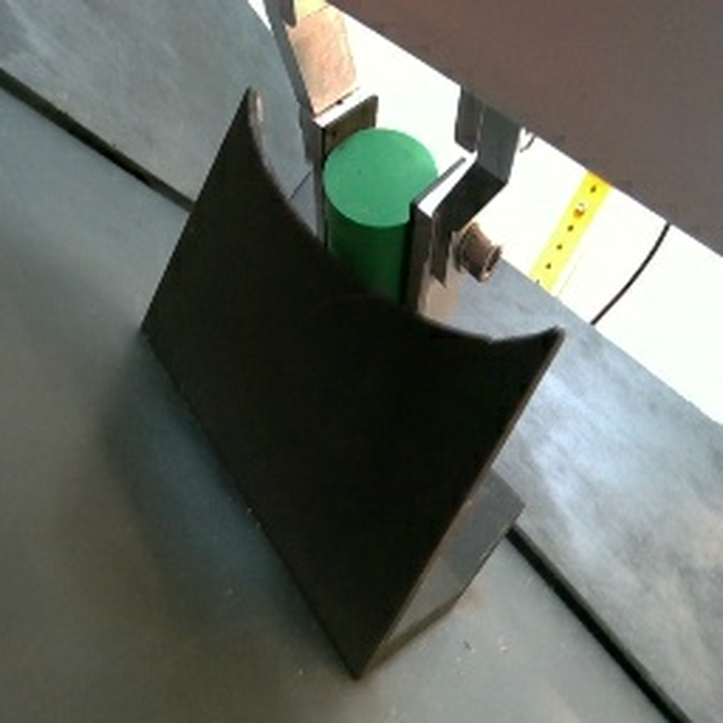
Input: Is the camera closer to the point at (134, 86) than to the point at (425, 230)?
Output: no
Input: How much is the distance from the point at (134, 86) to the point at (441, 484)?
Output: 35.5 cm
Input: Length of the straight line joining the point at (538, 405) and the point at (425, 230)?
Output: 28.3 cm
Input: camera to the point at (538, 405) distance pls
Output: 35.5 cm
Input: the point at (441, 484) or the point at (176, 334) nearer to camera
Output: the point at (441, 484)
